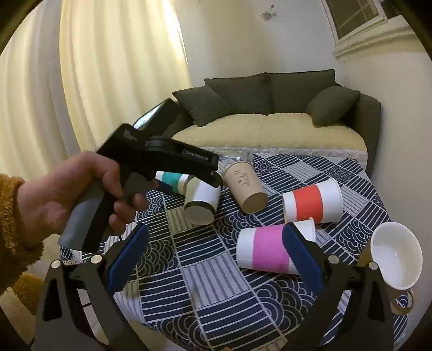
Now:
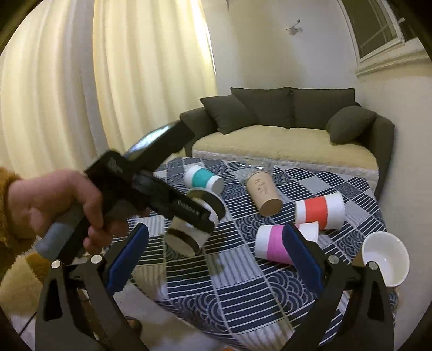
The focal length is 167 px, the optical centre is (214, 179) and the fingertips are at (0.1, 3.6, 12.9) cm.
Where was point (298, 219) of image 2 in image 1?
[288, 214]
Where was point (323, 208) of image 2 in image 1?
[317, 198]
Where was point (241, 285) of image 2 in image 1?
[225, 303]
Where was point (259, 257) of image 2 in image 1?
[243, 267]
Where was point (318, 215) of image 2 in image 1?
[312, 207]
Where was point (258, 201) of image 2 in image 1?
[239, 196]
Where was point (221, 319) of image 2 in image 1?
[206, 344]
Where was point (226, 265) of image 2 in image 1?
[206, 278]
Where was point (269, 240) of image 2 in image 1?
[254, 246]
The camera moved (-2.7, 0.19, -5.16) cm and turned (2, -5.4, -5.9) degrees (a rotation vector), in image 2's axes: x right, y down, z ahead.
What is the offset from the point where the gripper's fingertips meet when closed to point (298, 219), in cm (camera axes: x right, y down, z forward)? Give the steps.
Same point in image 1: (288, 214)
Lens distortion: too large to triangulate
Estimated depth ≈ 26.2 cm
Right of the camera ≈ 15.0 cm
Down from the camera ≈ 7.1 cm
From the fingertips = (right, down, depth) - fingertips = (15.0, 7.1, 26.2) - (0.1, 3.6, 12.9) = (14.9, 3.5, 13.3) cm
If I closed now, would that point be between the fingertips? no
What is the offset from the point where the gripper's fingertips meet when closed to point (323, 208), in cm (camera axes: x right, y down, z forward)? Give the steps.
Same point in image 1: (317, 198)
Lens distortion: too large to triangulate
Estimated depth ≈ 24.2 cm
Right of the camera ≈ 19.1 cm
Down from the camera ≈ 5.0 cm
From the fingertips = (right, down, depth) - fingertips = (19.1, 5.0, 24.2) - (0.1, 3.6, 12.9) = (19.0, 1.4, 11.3) cm
If I closed now, would that point be between the fingertips? no
